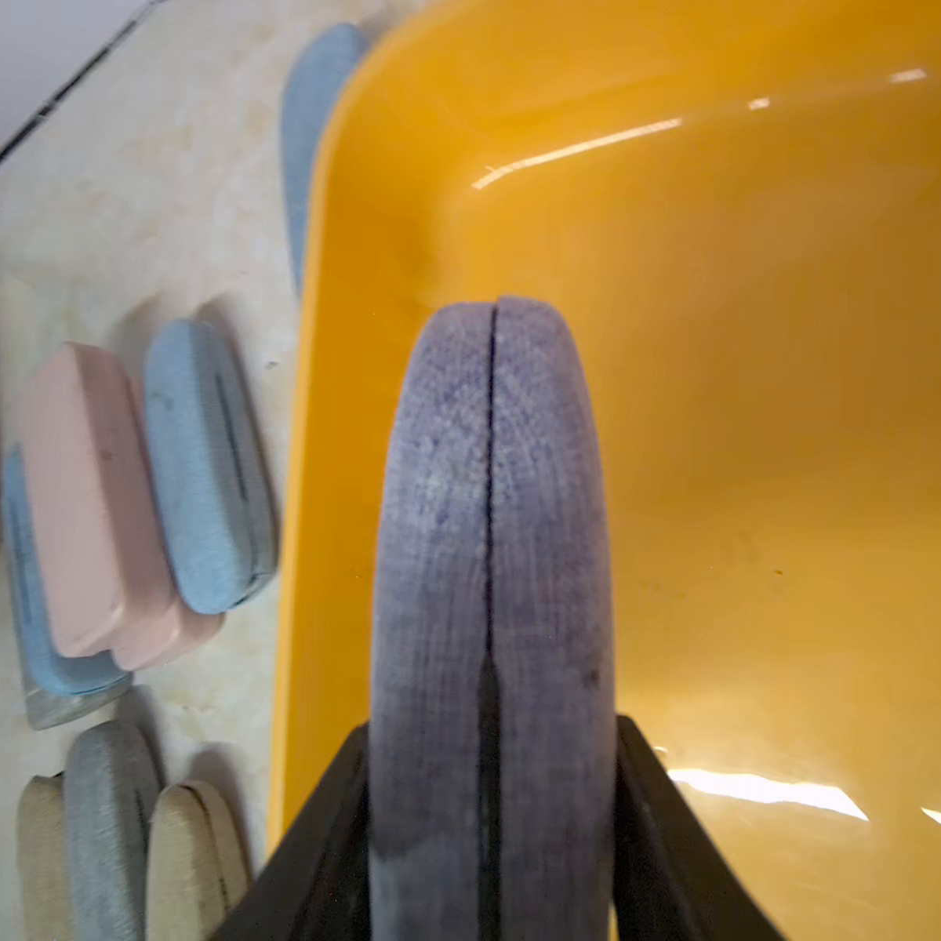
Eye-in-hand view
(1) Which side should I shove the blue case at (201,433) from, right or left, so it slides out of the frame across the more distant side edge?
Solution: left
(2) The yellow tub at (891,243) never gets reached by a sideways scan starting at the image centre if the scan goes which way, right or left?
Solution: left
